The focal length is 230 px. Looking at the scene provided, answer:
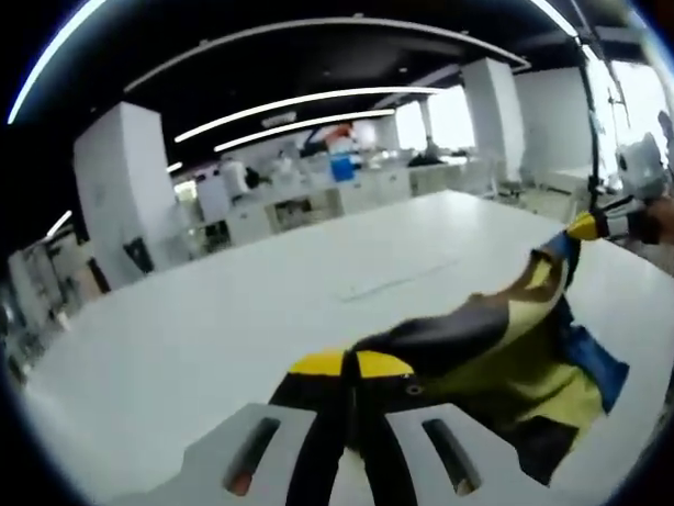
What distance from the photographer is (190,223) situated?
6.776 ft

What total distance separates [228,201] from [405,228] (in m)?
1.962

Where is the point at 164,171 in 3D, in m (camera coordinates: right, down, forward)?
(-2.265, -1.041, 2.285)

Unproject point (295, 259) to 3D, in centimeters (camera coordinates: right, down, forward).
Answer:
(-12.3, 2.0, 69.2)

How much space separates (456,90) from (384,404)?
579.9 centimetres

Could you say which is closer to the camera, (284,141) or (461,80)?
(461,80)

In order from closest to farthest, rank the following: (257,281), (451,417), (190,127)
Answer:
(451,417) < (257,281) < (190,127)

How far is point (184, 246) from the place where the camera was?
2529 millimetres

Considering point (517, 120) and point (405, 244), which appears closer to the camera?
point (405, 244)

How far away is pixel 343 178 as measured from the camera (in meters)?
2.384

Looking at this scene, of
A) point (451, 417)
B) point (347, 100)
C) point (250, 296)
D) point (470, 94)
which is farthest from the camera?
point (347, 100)

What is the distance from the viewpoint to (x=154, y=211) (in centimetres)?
201.5

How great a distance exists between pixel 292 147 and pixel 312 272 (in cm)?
597.6

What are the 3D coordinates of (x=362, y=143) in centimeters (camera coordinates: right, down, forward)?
(66.9, -294.0, 574.4)

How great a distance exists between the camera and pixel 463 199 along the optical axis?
90.8 centimetres

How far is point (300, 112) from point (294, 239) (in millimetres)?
5786

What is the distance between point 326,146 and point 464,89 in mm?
3785

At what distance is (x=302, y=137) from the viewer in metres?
5.662

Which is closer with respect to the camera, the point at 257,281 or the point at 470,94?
the point at 257,281

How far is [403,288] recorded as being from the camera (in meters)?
0.439

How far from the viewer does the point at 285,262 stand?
68.3 cm

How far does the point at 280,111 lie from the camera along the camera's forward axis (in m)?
4.971

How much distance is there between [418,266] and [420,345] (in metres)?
0.414
